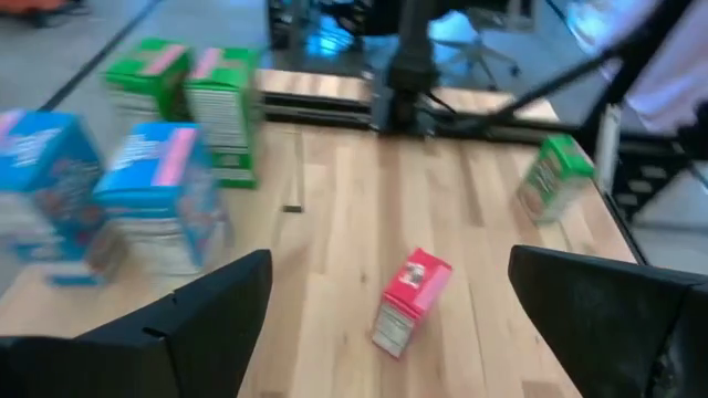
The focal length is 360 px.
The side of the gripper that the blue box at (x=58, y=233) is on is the left.
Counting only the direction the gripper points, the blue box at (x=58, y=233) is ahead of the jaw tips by 12 cm.
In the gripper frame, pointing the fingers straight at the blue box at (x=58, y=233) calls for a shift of 21 cm left and 4 cm down.
